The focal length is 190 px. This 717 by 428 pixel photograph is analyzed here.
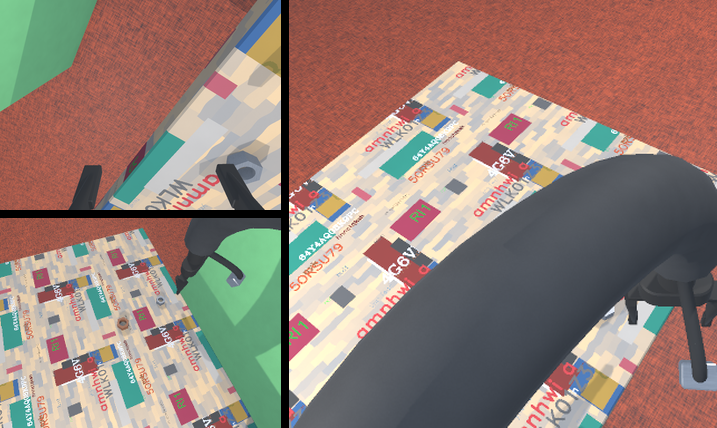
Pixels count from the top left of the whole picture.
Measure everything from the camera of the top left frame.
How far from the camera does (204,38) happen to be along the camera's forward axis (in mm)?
732

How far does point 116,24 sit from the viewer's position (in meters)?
0.751

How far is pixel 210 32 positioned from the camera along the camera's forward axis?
2.361 ft

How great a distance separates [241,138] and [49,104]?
0.973 m

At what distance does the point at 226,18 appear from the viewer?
2.269ft

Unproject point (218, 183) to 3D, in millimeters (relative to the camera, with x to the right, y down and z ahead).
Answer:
(80, 81, 200)

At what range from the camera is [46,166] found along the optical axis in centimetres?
119.3

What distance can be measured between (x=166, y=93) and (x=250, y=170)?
69.0cm

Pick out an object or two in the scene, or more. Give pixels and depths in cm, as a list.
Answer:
- nut [246,161]: 16.5 cm

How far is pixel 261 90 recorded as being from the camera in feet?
0.488

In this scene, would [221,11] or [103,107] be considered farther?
[103,107]

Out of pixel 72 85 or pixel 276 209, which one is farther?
pixel 72 85

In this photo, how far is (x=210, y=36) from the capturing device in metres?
0.726

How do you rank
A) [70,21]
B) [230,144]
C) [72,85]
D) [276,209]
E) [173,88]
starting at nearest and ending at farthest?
1. [230,144]
2. [276,209]
3. [70,21]
4. [173,88]
5. [72,85]

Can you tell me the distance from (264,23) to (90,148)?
1057 millimetres

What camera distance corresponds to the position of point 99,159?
110.4 cm

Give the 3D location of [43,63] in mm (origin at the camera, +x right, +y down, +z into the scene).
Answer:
(-294, -125, 584)

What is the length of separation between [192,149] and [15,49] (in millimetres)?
433
